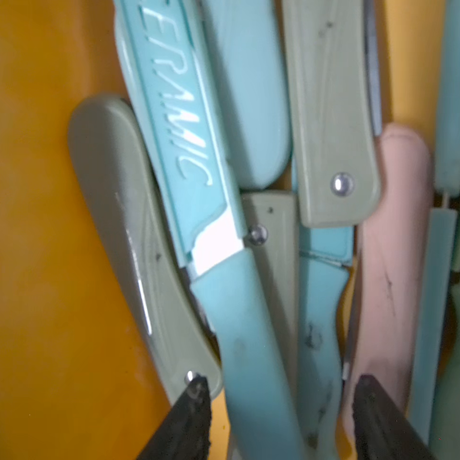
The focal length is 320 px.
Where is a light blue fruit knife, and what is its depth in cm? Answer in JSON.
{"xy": [162, 50], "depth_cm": 8.0}
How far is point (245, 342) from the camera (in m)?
0.085
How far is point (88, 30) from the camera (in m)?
0.090
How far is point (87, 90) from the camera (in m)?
0.092
